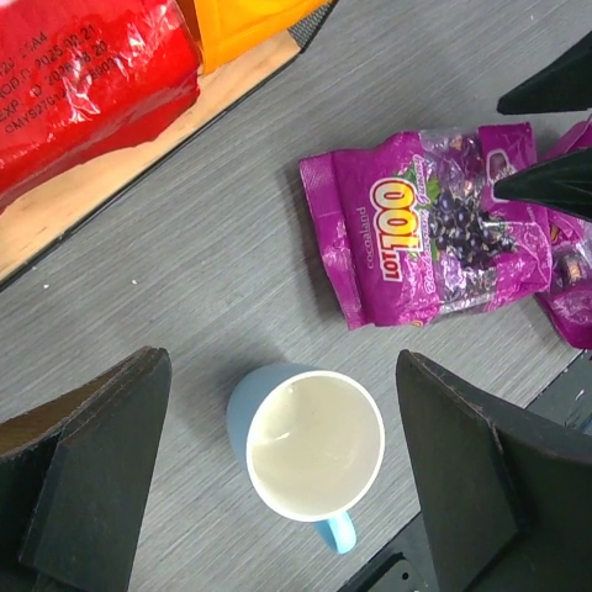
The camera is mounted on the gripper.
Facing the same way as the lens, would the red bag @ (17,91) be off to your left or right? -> Left.
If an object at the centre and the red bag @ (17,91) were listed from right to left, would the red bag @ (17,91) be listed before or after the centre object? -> After.
